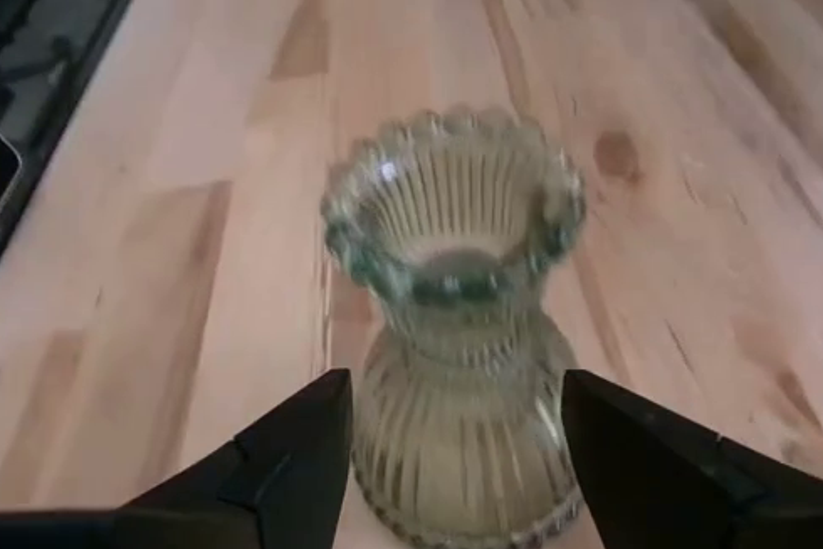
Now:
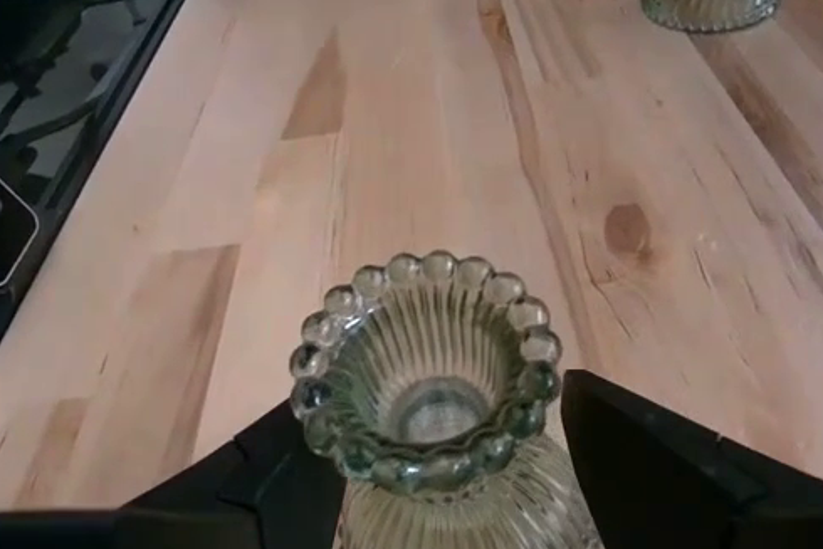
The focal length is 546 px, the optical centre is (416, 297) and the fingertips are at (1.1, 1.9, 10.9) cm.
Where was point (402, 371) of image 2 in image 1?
[421, 238]
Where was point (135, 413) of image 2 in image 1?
[135, 340]
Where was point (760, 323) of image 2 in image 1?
[745, 233]
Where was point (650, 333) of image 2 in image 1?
[642, 247]
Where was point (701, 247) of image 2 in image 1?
[688, 168]
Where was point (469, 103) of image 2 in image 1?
[455, 40]
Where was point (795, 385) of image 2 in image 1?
[779, 287]
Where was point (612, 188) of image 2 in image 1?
[600, 117]
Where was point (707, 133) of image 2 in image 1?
[692, 65]
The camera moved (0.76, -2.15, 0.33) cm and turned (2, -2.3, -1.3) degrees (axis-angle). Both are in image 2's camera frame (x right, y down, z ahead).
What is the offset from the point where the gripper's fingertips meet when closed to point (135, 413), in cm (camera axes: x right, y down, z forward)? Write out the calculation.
Match in image 1: (135, 340)
Lens distortion: small
With the camera's turn undone = (135, 340) rotated by (-2, 2.3, 1.3) degrees = (160, 352)
Shift in y = 352 - 413 = -61 px
Pixels from centre = 352 - 297 = 55 px
Depth = (focal length * move down - pixels from centre * move ahead) / shift = (546 * (-2.15) - 55 * 0.33) / (-61) = (-1173.9 - 18.15) / (-61) = -1192.05 / (-61) = 19.5 cm
Right of the camera: about -10.2 cm
Down from the camera: about 4.2 cm
Offset = (right, down, depth) - fingertips = (-10.2, 4.2, 19.5) - (1.1, 1.9, 10.9) = (-11.3, 2.3, 8.6) cm
Would the fingertips close on that exact spot? no
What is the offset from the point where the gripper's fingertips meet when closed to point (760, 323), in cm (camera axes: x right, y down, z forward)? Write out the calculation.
Match in image 1: (745, 233)
Lens distortion: small
With the camera's turn undone = (745, 233) rotated by (-2, 2.3, 1.3) degrees = (776, 259)
Shift in y = 259 - 323 = -64 px
Pixels from centre = 259 - 297 = -38 px
Depth = (focal length * move down - pixels from centre * move ahead) / shift = (546 * (-2.15) - (-38) * 0.33) / (-64) = (-1173.9 - (-12.54)) / (-64) = -1161.36 / (-64) = 18.1 cm
Right of the camera = (x - centre x) * depth / focal length = (760 - 416) * 18.1 / 546 = 11.4 cm
Down from the camera = (y - centre y) * depth / focal length = (323 - 297) * 18.1 / 546 = 0.9 cm
Offset = (right, down, depth) - fingertips = (11.4, 0.9, 18.1) - (1.1, 1.9, 10.9) = (10.3, -1.0, 7.2) cm
Would the fingertips close on that exact spot? no
